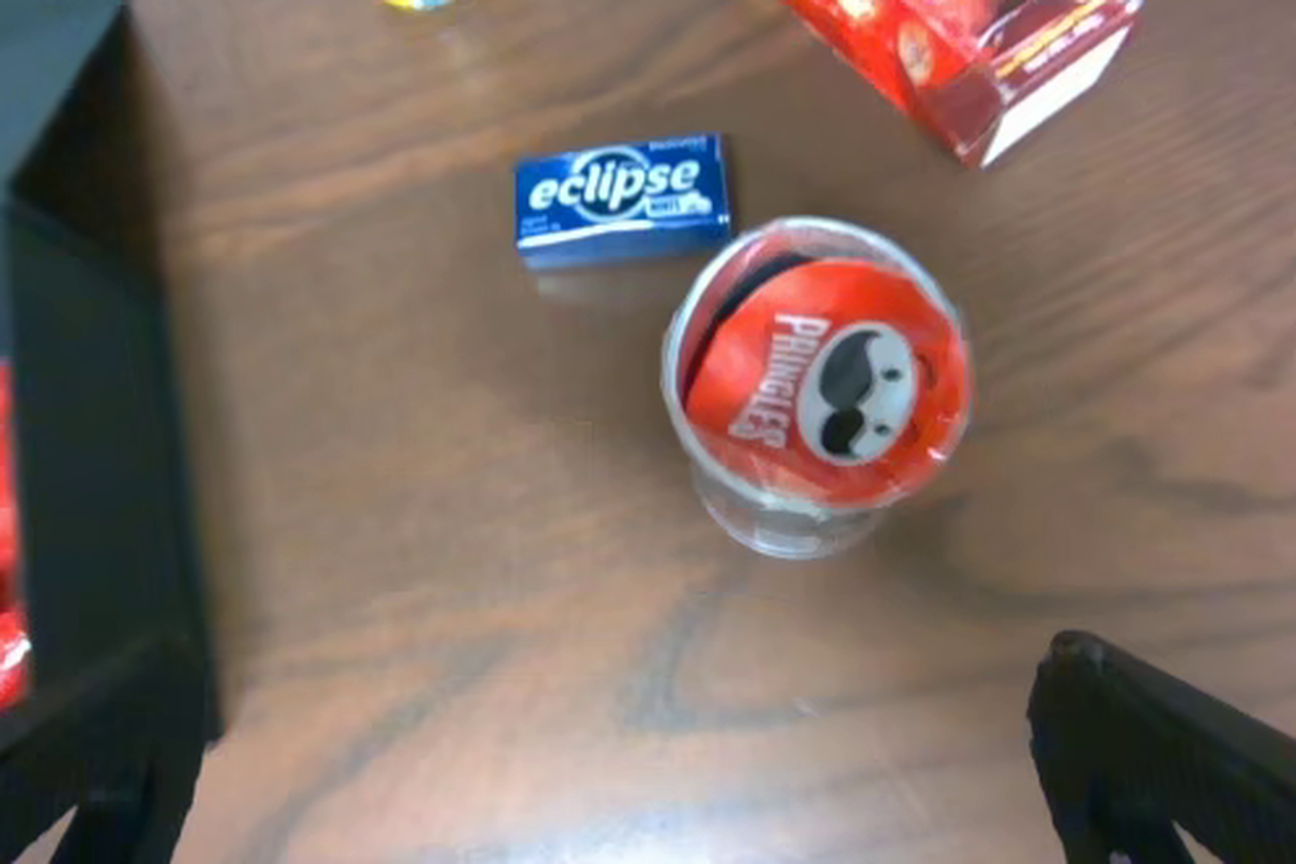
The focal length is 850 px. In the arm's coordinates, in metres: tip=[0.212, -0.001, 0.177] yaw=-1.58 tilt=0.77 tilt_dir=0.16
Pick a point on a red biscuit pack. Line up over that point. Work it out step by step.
Red biscuit pack: pixel (980, 24)
Going straight down, the gripper lands at: (712, 686)
Gap right in the image ≈ 0.097 m
Gap up in the image ≈ 0.206 m
Image right, in the arm's axes = (cos(yaw), sin(yaw)) = (cos(-1.58), sin(-1.58)) = (-0.009, -1.000)
Image up, in the arm's axes = (-sin(yaw), cos(yaw)) = (1.000, -0.009)
Move = gap right * image right + gap up * image up = 0.097 * (-0.009, -1.000) + 0.206 * (1.000, -0.009) = (0.205, -0.099) m
Goal = tip + move = (0.212, -0.001) + (0.205, -0.099) = (0.417, -0.100) m
Length of the move = sqrt(0.205^2 + (-0.099)^2) = 0.228 m
Lined up before moving (within 0.02 m)? 0.228 >= 0.02, so no
